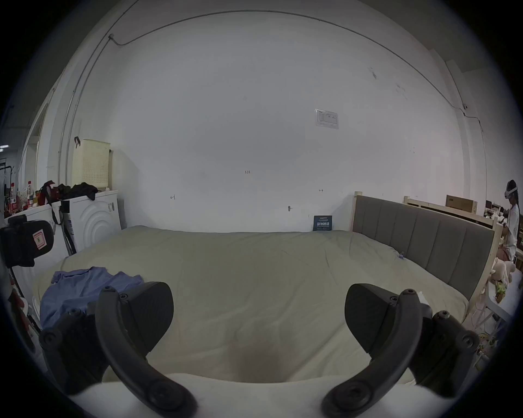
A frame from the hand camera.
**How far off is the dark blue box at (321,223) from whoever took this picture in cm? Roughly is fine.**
128

